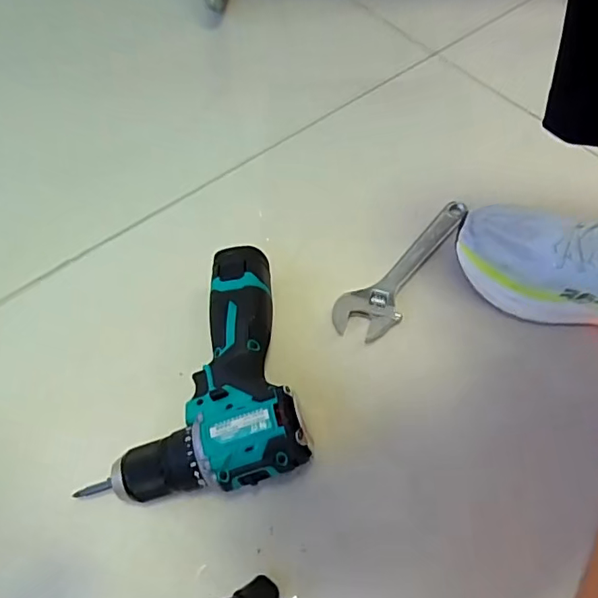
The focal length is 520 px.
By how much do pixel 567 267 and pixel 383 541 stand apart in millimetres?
267

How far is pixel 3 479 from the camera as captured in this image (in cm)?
43.5

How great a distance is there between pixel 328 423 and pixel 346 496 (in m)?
0.060

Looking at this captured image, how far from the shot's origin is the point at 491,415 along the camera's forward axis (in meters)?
0.440

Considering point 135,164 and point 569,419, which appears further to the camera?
point 135,164

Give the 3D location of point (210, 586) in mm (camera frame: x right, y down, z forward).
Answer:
(-65, 209, 383)

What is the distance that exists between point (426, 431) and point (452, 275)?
0.536 feet

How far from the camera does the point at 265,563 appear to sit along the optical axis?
0.393 m

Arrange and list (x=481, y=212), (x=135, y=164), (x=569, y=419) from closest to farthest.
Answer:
(x=569, y=419) < (x=481, y=212) < (x=135, y=164)

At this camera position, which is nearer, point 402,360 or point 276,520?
point 276,520

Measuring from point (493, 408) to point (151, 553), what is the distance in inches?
11.66

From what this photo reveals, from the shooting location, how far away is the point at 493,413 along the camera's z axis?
0.440m

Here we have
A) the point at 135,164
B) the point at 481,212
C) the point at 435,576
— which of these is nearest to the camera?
the point at 435,576

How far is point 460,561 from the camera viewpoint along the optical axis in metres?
0.389

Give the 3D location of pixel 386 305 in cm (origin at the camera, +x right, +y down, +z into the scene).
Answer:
(8.2, 0.6, 49.4)

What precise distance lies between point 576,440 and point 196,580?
1.014ft

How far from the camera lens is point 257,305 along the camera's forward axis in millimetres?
455

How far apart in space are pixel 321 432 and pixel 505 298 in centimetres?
21.1

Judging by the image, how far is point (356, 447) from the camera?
435 mm

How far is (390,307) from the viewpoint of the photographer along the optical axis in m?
0.492

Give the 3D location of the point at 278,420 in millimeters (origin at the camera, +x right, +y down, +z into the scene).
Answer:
(-15, 89, 384)

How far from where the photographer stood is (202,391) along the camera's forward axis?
1.394ft

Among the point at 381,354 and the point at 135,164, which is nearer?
the point at 381,354
